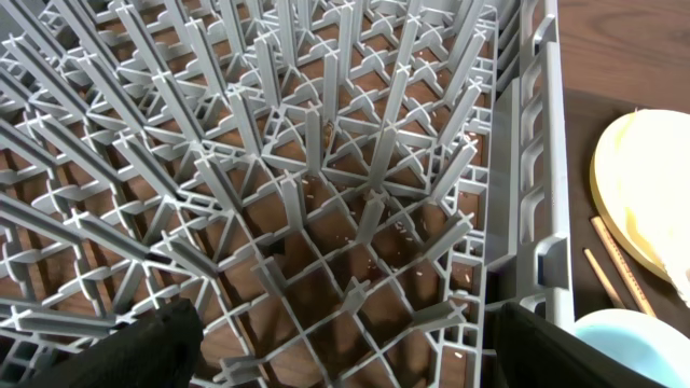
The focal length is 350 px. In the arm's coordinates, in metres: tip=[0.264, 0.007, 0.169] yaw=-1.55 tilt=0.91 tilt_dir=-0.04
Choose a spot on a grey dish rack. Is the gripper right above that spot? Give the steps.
Grey dish rack: pixel (92, 102)
Going straight down, the gripper lands at: (325, 347)
Error right in the picture ≈ -0.229 m
Error up in the picture ≈ 0.210 m
Picture right, in the arm's axes = (cos(yaw), sin(yaw)) = (cos(-1.55), sin(-1.55)) = (0.021, -1.000)
Picture up, in the arm's axes = (-sin(yaw), cos(yaw)) = (1.000, 0.021)
Move = error right × picture right + error up × picture up = -0.229 × (0.021, -1.000) + 0.210 × (1.000, 0.021) = (0.205, 0.233) m
New position = tip + move = (0.264, 0.007) + (0.205, 0.233) = (0.469, 0.240) m
Distance to move = √(0.205² + 0.233²) = 0.310 m
Lined up (within 0.02 m)? 0.310 ≥ 0.02, so no
